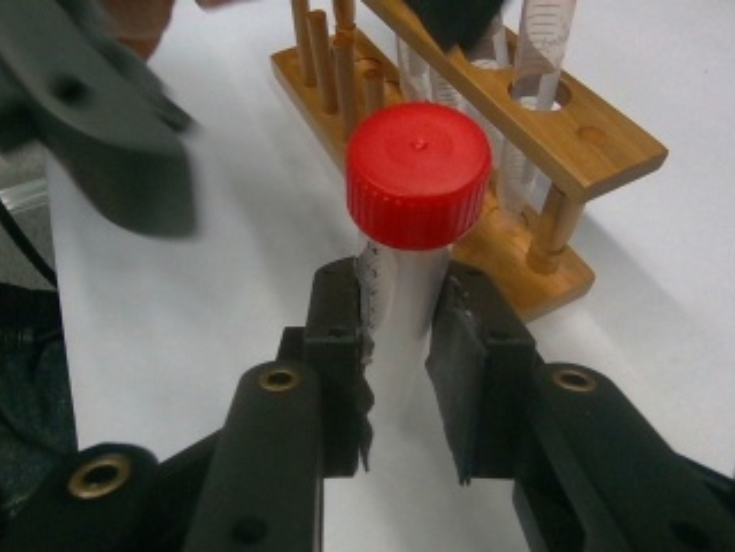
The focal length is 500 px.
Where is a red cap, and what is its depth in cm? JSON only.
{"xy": [419, 150], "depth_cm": 5.6}
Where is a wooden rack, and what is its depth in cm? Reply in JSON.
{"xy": [579, 141], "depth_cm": 16.7}
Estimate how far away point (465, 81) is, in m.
0.194
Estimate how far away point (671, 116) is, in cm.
29.9
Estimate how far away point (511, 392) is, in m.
0.075
